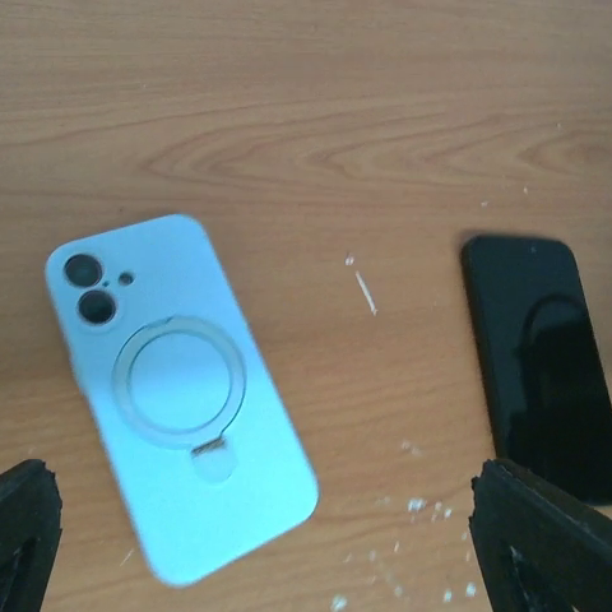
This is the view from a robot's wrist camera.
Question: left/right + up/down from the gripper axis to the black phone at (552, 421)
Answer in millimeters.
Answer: It's 149 millimeters right and 89 millimeters down.

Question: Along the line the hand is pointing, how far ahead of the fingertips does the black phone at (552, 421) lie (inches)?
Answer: Still 5.4 inches.

